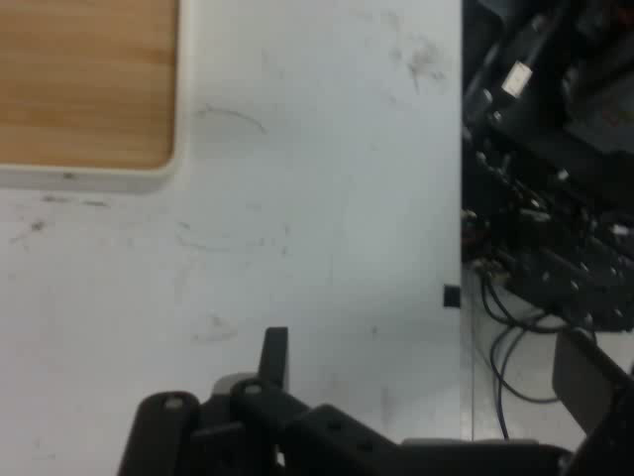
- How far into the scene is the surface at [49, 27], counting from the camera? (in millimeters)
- About 451 millimeters.
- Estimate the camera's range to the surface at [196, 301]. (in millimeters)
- About 459 millimeters.
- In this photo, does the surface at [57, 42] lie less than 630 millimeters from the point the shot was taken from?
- Yep.
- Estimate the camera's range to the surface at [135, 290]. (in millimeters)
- About 455 millimeters.
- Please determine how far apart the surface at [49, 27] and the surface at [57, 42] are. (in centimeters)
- About 1.3 centimeters.
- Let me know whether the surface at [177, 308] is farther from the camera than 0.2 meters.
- Yep.
